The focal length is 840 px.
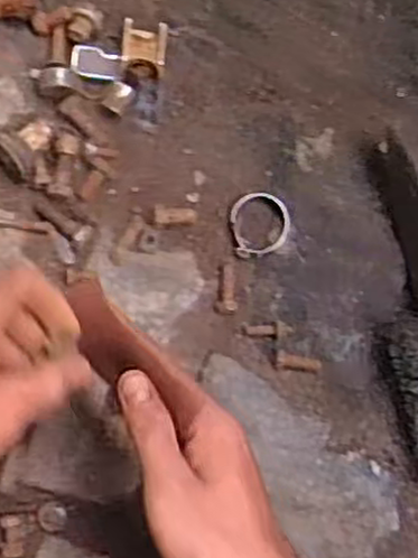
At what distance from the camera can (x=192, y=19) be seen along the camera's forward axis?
553mm

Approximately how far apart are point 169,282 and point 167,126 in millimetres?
103

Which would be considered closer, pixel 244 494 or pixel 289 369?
pixel 244 494

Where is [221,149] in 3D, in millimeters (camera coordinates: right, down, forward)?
(8, -85, 553)

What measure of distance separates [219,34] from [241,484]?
0.308m

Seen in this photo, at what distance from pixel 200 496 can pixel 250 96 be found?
28.6cm

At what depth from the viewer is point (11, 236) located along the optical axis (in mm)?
525

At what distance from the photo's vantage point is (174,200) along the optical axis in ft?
1.779

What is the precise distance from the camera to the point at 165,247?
0.539m

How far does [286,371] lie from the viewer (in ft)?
1.808

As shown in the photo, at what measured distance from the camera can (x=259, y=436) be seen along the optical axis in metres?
0.549

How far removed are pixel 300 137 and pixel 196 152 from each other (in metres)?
0.071

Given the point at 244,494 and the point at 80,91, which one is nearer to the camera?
the point at 244,494

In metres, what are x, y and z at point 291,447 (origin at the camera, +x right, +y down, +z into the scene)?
(0.053, 0.108, 0.552)

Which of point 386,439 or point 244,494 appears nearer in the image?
point 244,494

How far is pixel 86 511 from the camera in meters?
0.527

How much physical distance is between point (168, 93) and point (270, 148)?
76 millimetres

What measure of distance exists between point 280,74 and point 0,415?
31.8cm

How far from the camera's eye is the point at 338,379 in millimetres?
559

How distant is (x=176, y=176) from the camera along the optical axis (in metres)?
0.545

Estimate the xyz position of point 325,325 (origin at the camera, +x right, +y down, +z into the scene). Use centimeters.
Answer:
(7.5, 3.0, 55.3)
